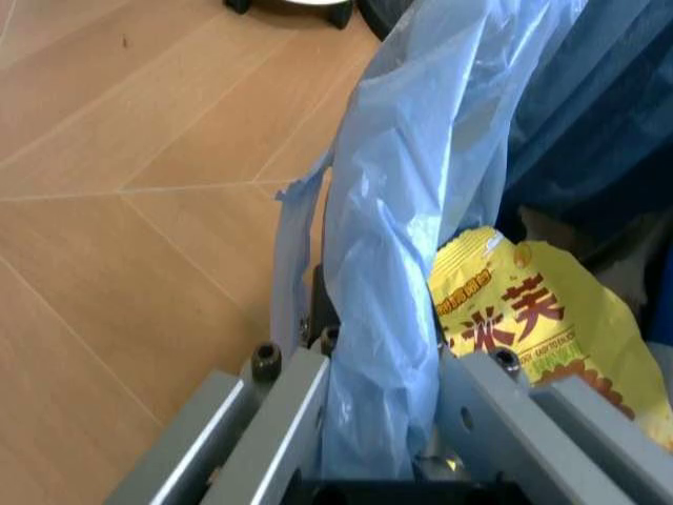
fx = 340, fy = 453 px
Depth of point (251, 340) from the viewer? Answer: 44.5 cm
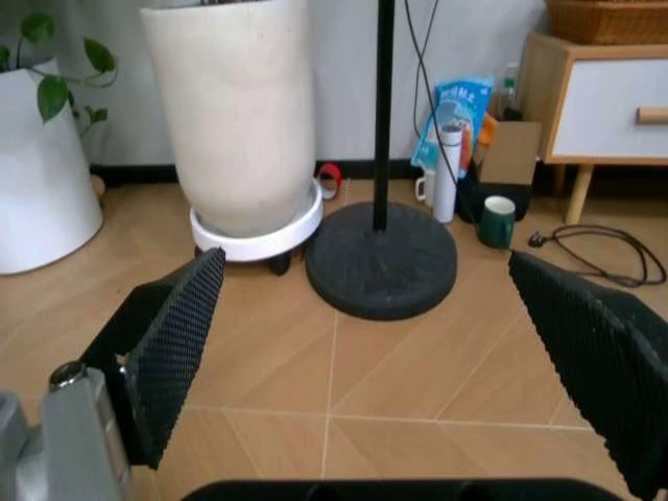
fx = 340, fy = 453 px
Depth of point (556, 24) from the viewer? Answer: 100.7 cm
